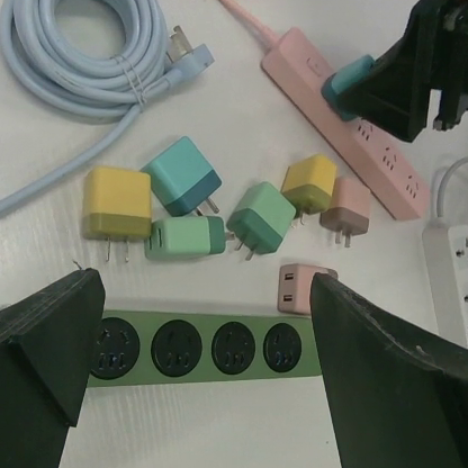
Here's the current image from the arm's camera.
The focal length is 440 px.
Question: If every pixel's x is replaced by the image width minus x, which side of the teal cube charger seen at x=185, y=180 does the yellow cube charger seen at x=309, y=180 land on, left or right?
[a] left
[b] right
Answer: a

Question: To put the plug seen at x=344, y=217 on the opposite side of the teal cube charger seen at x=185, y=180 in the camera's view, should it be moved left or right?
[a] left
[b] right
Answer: a

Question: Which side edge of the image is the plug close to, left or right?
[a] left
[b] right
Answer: b

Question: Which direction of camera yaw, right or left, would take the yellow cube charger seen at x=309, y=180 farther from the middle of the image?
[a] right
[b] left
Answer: b

